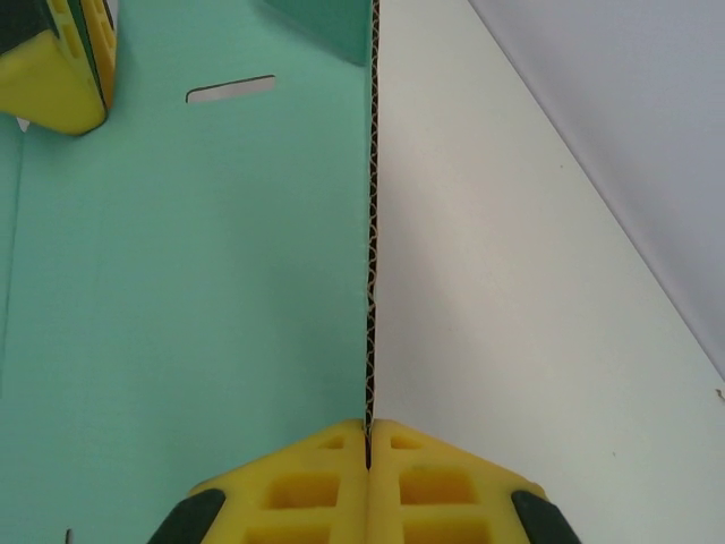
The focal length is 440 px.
How much distance separates the camera from the surface at (66, 234)?
A: 370 mm B: 237 mm C: 152 mm D: 577 mm
Answer: C: 152 mm
How far do you reckon the surface at (514, 504) is from the surface at (704, 323)?
A: 1061 mm B: 510 mm
Answer: B: 510 mm
From where the camera sits, does the surface at (485, 133) lie nearer than the surface at (292, 66)?
A: Yes B: No
Answer: B: No
